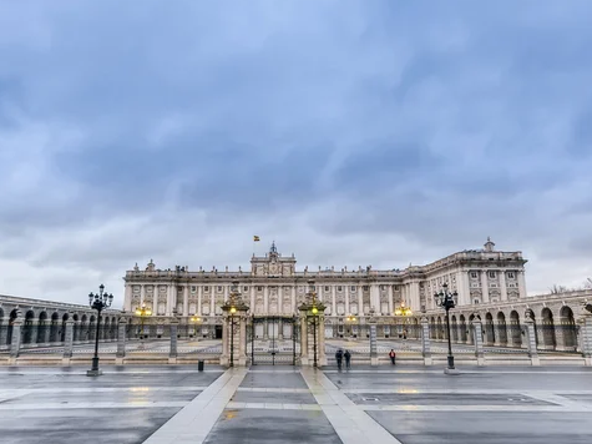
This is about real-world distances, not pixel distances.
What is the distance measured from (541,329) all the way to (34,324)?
70325 mm

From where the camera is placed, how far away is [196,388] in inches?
882

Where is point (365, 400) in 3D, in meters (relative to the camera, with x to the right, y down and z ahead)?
(2.85, 7.37, 19.19)

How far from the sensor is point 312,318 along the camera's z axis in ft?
119

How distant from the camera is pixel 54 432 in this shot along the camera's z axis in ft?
42.8

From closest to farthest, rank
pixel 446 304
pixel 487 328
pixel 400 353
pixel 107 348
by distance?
pixel 446 304, pixel 400 353, pixel 107 348, pixel 487 328

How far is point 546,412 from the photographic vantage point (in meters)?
17.3

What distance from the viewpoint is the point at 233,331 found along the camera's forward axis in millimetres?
35936

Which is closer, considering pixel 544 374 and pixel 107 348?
pixel 544 374

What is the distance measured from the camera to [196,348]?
59.7 m

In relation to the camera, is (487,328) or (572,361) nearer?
(572,361)

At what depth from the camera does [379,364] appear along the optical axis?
3650 cm

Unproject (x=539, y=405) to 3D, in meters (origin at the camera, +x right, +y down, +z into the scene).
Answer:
(9.51, 7.22, 18.64)

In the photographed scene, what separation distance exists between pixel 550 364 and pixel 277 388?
87.0ft

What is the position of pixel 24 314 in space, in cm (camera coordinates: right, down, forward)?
(-3937, 1347, 6507)

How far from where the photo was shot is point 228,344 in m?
35.9

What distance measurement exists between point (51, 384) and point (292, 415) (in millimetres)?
15042

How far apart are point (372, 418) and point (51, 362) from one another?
99.7 ft

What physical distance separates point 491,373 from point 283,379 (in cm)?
1465

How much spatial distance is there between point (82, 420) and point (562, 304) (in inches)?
2372

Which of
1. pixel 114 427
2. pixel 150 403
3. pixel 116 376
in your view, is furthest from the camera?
pixel 116 376

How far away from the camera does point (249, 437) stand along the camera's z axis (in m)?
12.8

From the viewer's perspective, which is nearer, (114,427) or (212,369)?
(114,427)
